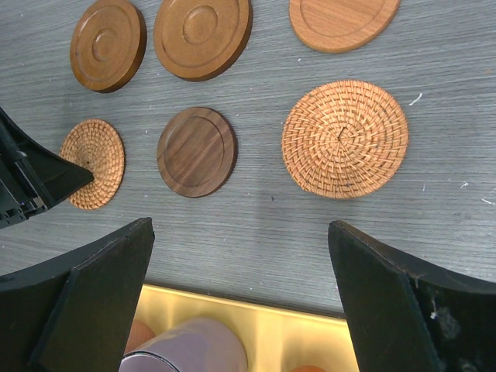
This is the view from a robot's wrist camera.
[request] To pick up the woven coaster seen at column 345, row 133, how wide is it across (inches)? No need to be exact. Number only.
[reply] 4
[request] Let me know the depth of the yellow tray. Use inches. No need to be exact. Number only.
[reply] 10
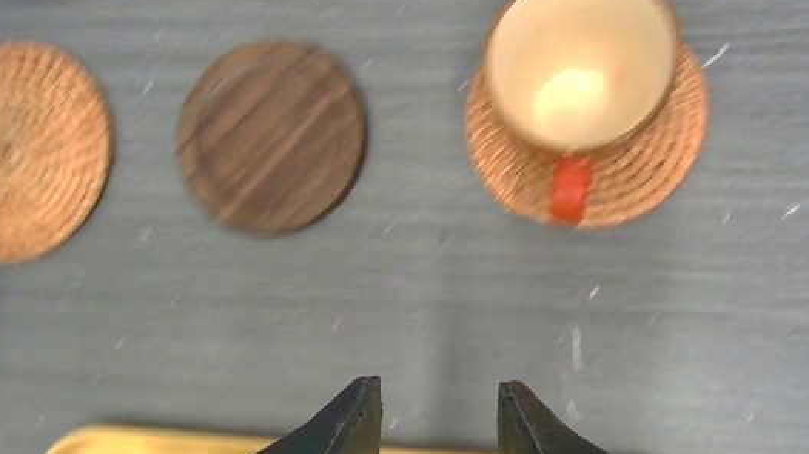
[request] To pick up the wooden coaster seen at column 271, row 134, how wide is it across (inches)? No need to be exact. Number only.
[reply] 3
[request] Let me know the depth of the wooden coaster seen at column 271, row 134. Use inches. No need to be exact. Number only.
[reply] 11
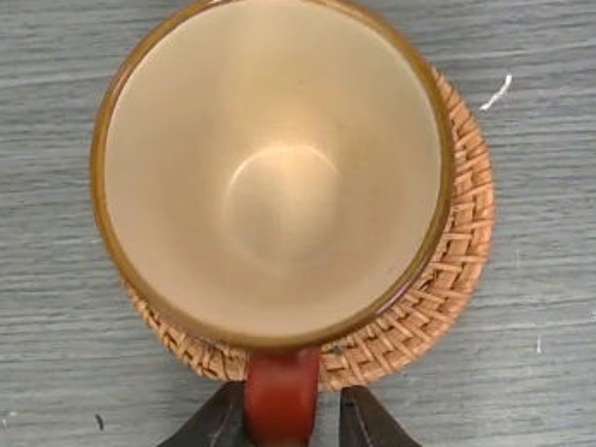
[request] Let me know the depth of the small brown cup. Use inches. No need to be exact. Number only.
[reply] 5
